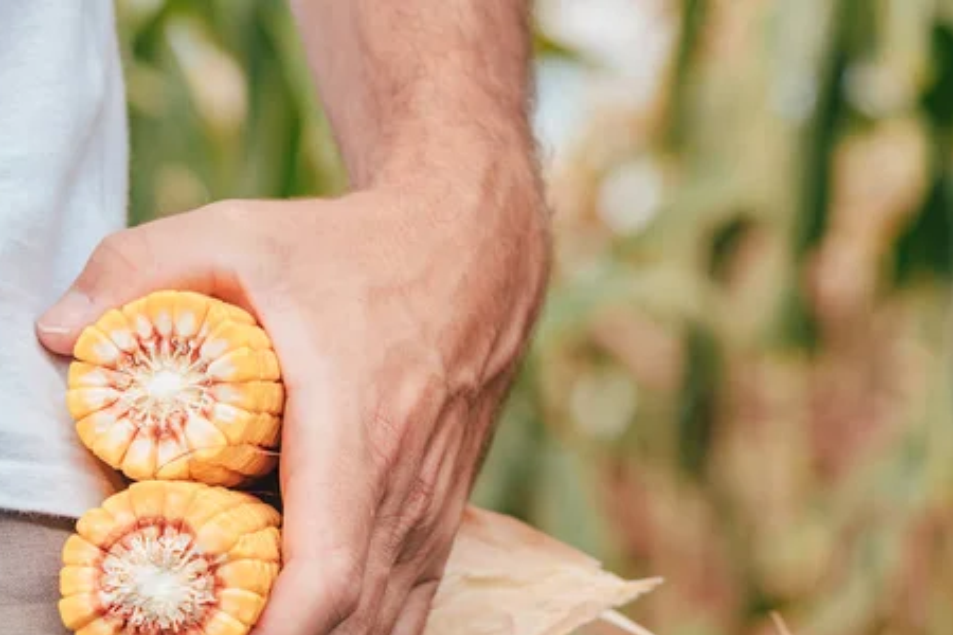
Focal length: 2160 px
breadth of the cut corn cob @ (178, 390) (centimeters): 4.7
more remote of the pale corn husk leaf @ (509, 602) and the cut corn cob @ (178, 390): pale corn husk leaf
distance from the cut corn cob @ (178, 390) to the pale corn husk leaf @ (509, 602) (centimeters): 15.3
